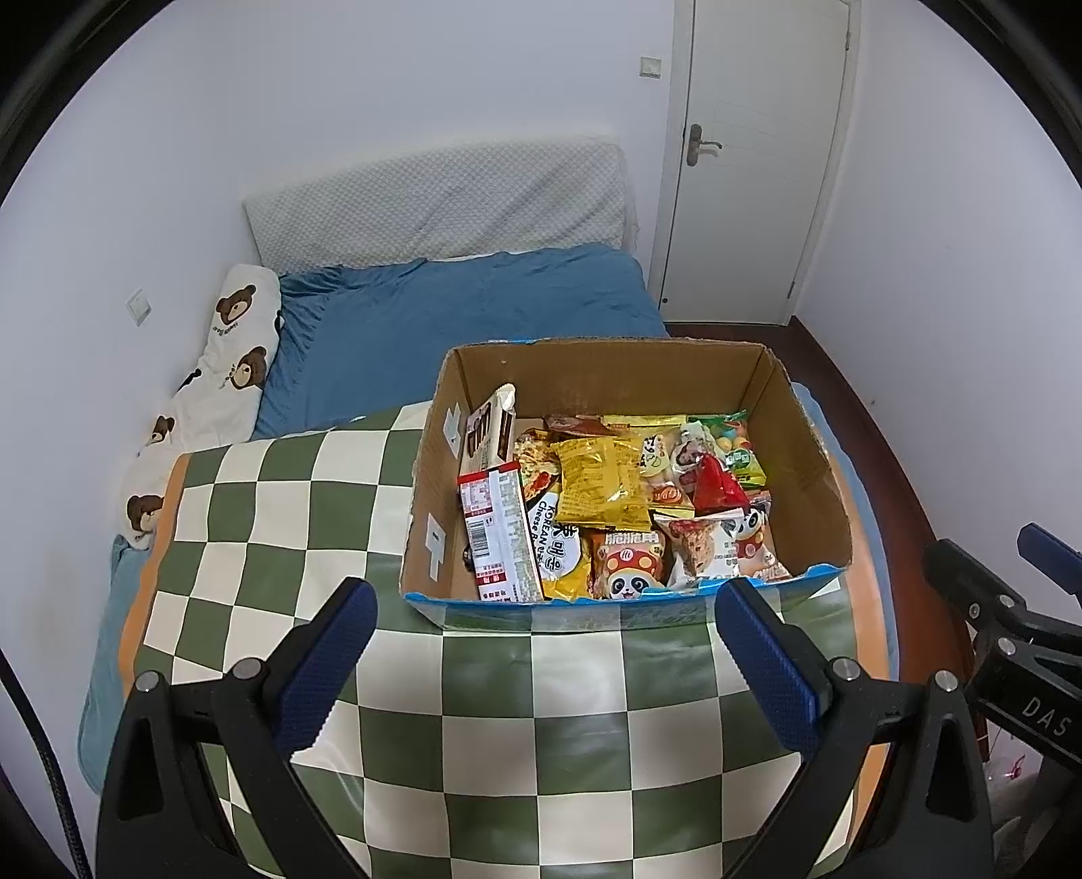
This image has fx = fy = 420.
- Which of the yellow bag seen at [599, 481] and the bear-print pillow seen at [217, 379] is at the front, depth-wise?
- the yellow bag
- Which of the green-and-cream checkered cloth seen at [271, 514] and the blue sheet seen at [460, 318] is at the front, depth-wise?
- the green-and-cream checkered cloth
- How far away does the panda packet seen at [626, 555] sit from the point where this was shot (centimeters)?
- 29.9 cm
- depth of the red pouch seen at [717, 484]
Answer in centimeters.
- 32.3 cm
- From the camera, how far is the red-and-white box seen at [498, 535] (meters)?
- 0.311 m
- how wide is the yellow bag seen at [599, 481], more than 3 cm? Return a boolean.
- true
